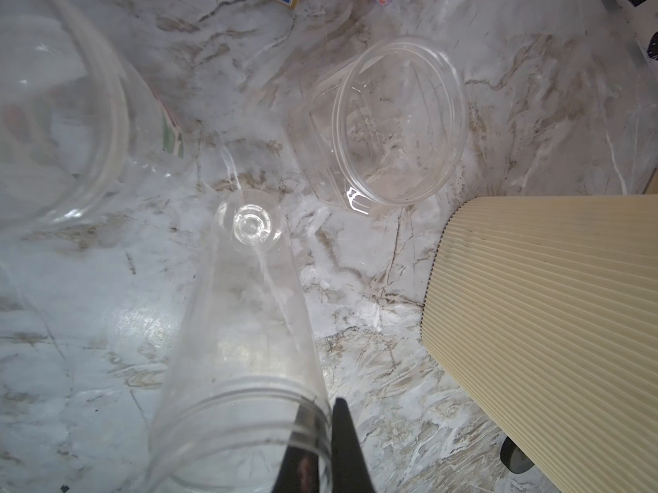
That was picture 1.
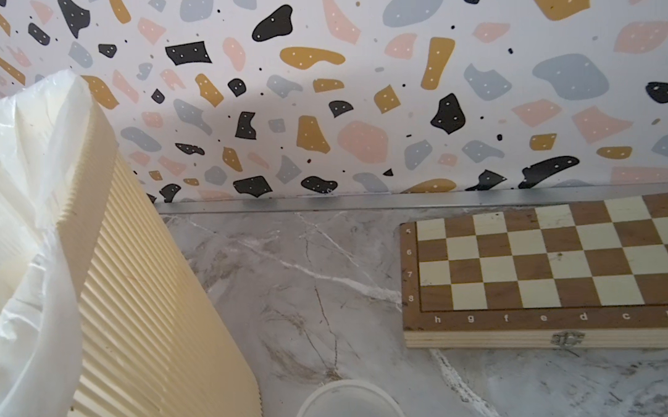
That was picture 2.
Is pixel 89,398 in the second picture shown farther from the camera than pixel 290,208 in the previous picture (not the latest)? No
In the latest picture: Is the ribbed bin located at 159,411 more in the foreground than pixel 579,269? Yes
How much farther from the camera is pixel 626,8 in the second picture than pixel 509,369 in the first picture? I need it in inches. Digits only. 6.8
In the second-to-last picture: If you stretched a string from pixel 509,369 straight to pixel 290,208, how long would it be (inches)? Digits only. 8.8
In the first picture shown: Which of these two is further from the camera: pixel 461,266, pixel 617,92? pixel 617,92
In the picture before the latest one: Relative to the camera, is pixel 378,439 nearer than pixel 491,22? No
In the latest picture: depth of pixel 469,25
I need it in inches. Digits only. 16.4
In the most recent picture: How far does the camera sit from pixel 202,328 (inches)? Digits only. 10.6
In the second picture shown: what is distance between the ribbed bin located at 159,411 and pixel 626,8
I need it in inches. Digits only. 17.0
